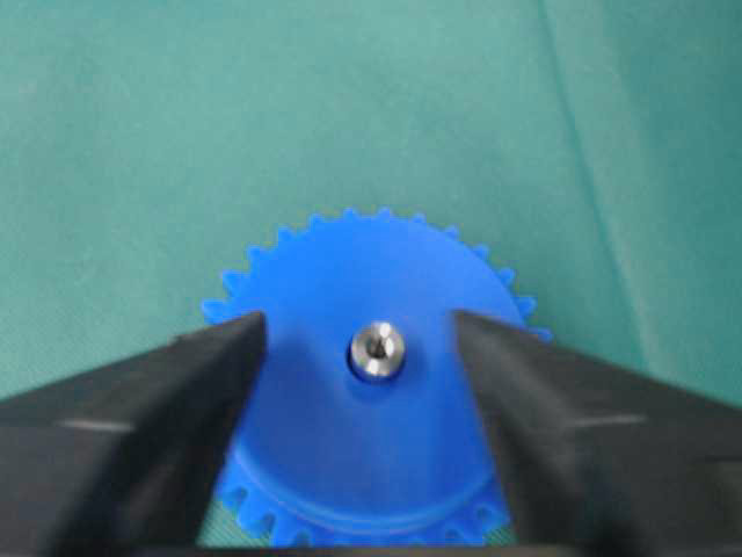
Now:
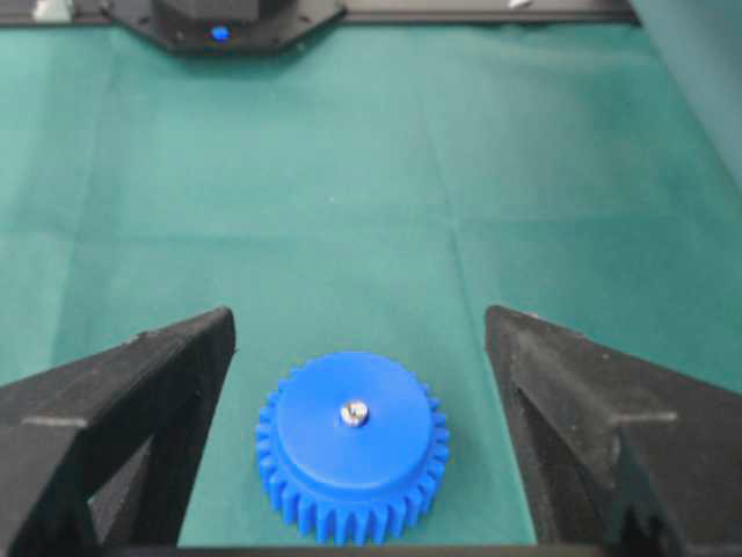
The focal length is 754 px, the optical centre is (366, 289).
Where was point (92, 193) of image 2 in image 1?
out of view
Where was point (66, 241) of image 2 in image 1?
out of view
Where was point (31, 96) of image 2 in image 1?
out of view
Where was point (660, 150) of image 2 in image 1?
out of view
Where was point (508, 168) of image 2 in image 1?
out of view
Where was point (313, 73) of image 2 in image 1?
out of view
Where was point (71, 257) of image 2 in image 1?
out of view
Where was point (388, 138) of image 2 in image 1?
out of view
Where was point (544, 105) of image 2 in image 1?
out of view
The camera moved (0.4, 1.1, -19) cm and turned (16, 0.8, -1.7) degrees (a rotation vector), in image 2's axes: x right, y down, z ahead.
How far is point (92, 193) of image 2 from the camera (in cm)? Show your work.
Same point in image 1: out of view, so can't triangulate
Depth by eye ≈ 45.0 cm
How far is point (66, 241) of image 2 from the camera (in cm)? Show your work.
Same point in image 1: out of view, so can't triangulate
Depth by eye ≈ 42.5 cm
